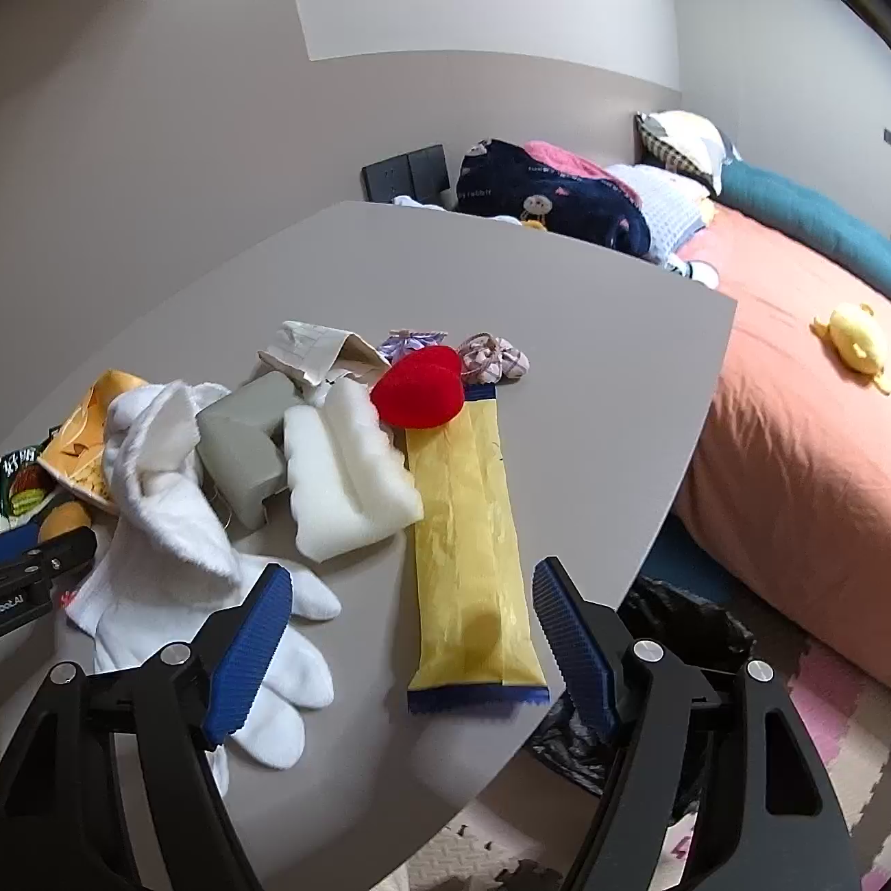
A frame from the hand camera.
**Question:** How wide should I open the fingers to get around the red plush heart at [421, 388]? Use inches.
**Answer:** 1.7 inches.

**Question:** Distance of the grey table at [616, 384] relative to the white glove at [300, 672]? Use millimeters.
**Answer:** 211 millimeters.

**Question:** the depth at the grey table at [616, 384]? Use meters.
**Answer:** 0.213 meters.

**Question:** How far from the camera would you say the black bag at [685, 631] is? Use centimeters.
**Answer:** 62.0 centimeters.

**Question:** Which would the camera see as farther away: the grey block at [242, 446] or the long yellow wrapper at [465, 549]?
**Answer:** The grey block.

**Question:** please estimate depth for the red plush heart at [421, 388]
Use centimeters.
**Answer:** 19.1 centimeters.

